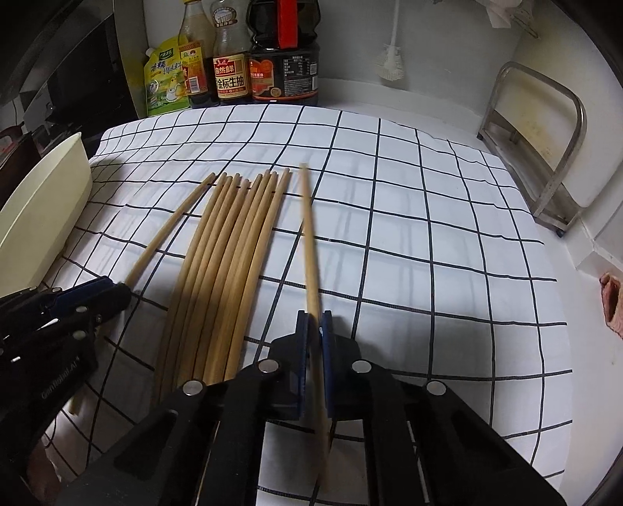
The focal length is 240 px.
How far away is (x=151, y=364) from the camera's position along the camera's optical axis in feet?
0.360

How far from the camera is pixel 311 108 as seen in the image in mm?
249

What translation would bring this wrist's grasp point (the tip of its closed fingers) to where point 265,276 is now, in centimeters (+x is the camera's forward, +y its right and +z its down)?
(1.6, -3.0, -3.0)

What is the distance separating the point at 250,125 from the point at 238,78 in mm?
122

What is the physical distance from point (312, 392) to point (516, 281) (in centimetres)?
16.7

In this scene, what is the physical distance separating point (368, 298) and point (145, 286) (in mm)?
151

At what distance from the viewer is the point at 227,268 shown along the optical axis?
0.477 ft

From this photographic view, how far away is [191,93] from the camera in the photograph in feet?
0.968

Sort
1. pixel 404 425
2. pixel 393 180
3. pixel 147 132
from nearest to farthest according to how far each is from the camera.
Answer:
pixel 404 425, pixel 393 180, pixel 147 132

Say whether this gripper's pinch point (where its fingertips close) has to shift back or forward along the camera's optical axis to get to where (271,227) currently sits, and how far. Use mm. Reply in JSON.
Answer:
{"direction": "forward", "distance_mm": 38}

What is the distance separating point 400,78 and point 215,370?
16.87 inches

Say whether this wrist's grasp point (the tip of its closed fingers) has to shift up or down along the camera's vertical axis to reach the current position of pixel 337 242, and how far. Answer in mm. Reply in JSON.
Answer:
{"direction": "up", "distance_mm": 52}

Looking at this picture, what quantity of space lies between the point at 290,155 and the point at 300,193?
6.0cm

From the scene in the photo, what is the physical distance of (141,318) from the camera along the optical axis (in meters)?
0.125

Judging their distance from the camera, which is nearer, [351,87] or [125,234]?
[125,234]

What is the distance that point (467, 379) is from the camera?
0.107 metres

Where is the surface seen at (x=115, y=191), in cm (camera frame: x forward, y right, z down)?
(20.2, -23.5, -8.8)

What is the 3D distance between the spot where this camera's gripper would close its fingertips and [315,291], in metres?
0.024

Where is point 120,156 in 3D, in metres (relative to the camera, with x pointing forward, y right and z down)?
(0.253, -0.299, -0.169)

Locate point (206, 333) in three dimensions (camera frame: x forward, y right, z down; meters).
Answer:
(0.122, -0.060, 0.038)

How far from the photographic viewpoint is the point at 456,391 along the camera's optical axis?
10.4cm

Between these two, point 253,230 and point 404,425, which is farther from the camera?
point 253,230

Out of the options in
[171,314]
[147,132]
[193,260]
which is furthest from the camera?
[147,132]

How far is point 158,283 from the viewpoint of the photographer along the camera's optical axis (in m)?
0.140

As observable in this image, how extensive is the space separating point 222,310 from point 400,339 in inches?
4.04

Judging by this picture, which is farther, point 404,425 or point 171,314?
point 171,314

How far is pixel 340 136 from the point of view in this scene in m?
0.231
